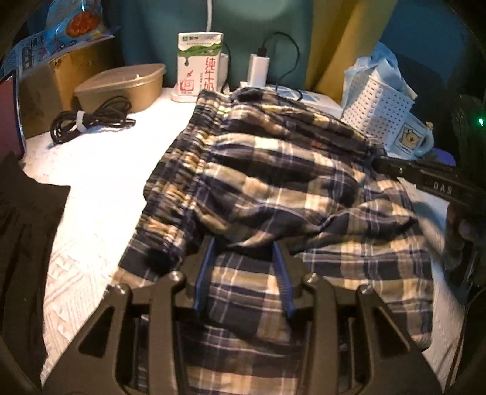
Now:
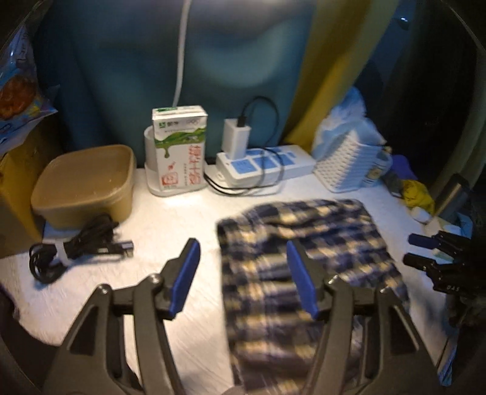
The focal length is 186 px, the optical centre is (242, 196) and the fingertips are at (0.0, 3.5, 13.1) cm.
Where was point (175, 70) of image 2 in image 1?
[206, 4]
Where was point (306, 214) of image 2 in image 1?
[296, 111]
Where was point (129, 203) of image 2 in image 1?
[149, 97]
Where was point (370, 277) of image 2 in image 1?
[373, 223]
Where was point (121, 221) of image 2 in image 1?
[137, 110]
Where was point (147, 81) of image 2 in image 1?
[184, 16]
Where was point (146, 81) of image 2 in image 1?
[184, 16]
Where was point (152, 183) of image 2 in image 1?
[173, 91]
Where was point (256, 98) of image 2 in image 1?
[276, 33]
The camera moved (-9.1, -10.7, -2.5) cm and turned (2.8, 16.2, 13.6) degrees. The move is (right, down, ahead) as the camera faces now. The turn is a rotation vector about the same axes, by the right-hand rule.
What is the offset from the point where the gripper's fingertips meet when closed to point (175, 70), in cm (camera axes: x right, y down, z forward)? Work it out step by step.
Match in image 1: (206, 4)
Lens distortion: too large to triangulate
Estimated depth ~ 18.7 cm
Right of the camera ~ -8.6 cm
Down from the camera ~ -16.1 cm
From the fingertips = (right, down, depth) - fingertips = (-8.6, -16.1, 18.7) - (0.0, 3.5, 13.1) = (-8.6, -19.6, 5.6) cm
Between the fingers? no
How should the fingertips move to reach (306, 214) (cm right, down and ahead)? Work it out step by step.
Match in image 1: (296, 111)
Lens distortion: too large to triangulate
Estimated depth ~ 19.4 cm
Right of the camera ~ 7.1 cm
Down from the camera ~ 2.0 cm
From the fingertips = (right, down, depth) - fingertips = (7.1, 2.0, 19.4) - (0.0, 3.5, 13.1) = (7.1, -1.5, 6.3) cm
Between the fingers? no
